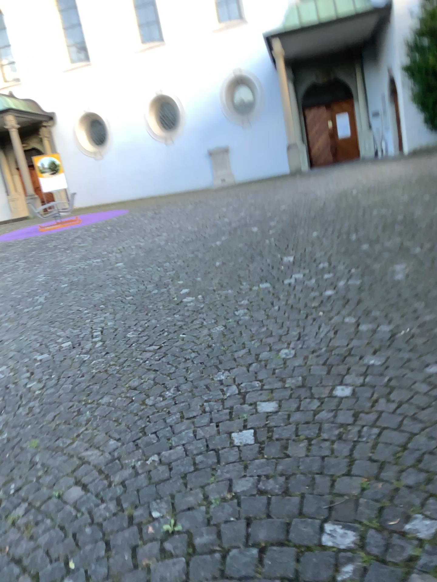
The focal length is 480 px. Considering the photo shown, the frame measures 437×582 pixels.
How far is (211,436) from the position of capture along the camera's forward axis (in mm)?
2184

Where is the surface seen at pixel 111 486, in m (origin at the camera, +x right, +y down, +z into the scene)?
(-0.44, 0.83, 2.00)

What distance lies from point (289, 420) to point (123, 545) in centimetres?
85

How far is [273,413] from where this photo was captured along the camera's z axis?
222cm

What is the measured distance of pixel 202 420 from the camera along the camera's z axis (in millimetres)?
2340

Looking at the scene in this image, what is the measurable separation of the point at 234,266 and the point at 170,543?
3.53 meters

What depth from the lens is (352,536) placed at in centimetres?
147

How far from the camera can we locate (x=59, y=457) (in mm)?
2324

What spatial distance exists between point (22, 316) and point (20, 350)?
104 centimetres

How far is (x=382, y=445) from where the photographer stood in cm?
182

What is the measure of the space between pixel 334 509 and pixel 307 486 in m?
0.14

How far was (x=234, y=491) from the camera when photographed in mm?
1782

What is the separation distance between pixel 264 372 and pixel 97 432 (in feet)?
3.03

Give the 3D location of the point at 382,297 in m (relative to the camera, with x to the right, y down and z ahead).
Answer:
(1.09, 0.09, 3.21)

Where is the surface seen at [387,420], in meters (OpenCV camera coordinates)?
(0.68, 0.55, 1.95)

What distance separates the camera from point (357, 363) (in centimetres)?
246

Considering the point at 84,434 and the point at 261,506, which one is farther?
the point at 84,434

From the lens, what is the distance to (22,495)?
2.09 meters

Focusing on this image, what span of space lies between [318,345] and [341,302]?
657 mm
